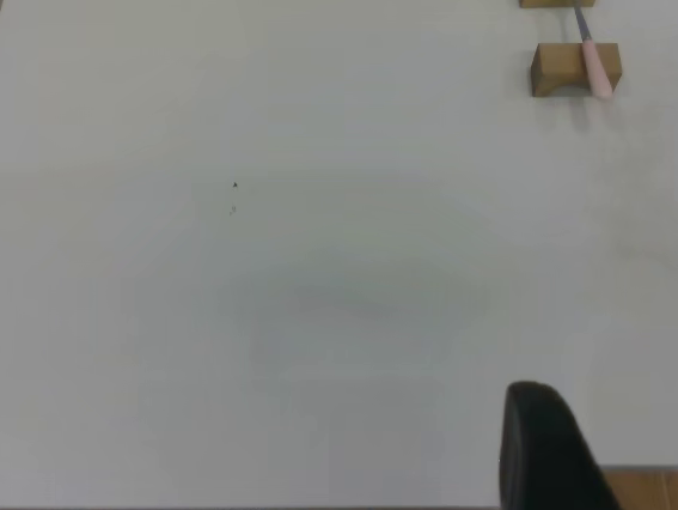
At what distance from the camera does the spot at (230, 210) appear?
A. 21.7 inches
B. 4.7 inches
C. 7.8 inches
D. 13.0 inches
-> A.
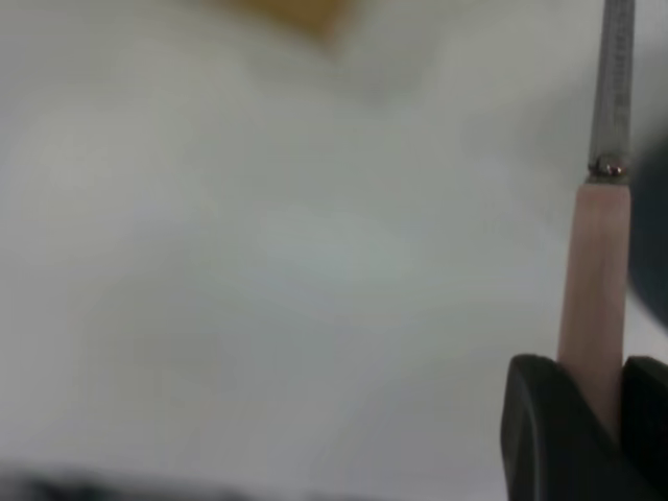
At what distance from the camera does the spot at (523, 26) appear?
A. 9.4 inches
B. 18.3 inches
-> A.
